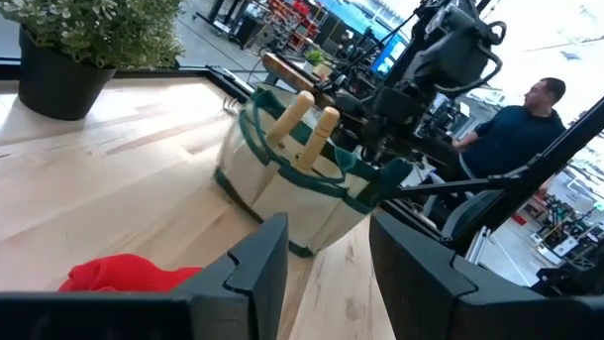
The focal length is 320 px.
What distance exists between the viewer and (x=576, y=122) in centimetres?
68.7

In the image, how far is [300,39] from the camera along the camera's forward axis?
13.634 ft

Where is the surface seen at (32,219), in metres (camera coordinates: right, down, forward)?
(-0.218, 0.040, 0.253)

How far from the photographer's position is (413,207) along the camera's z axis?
0.891 meters

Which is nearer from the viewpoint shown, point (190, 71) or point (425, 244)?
point (425, 244)

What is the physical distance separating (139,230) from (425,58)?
0.392m

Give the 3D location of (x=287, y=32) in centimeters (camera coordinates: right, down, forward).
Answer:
(-18.7, -179.4, 419.6)

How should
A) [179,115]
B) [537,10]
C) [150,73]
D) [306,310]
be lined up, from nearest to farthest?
[306,310] → [179,115] → [150,73] → [537,10]

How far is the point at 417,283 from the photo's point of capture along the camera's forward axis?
71 mm

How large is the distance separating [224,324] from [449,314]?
0.042 metres

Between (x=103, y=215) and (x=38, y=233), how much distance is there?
0.054 metres

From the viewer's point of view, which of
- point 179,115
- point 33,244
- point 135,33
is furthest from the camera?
point 179,115

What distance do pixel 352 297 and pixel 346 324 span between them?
0.054m

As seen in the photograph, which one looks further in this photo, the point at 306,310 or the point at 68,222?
the point at 306,310

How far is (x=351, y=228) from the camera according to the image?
0.403 meters

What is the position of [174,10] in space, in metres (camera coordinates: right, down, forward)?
(-0.136, -0.171, 0.342)

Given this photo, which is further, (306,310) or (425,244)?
(306,310)

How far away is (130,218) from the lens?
312mm

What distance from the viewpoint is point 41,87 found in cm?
33.4

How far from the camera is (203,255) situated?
0.329 m

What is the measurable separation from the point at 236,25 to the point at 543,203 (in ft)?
14.442

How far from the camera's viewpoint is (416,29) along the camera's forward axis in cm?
65.5

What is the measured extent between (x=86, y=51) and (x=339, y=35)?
4.110 m
